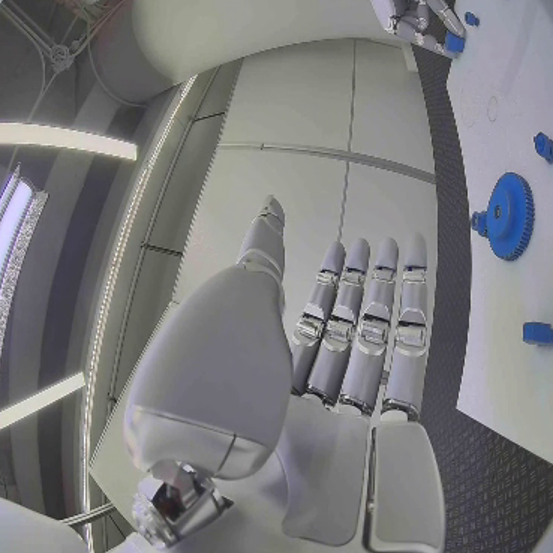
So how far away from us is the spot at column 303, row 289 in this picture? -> 34.3in.
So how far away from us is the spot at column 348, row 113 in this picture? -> 36.1in.
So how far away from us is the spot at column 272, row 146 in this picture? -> 39.9in.
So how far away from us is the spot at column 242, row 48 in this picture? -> 37.8in.
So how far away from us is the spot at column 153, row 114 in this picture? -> 54.0in.
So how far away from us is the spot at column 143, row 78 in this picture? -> 45.0in.
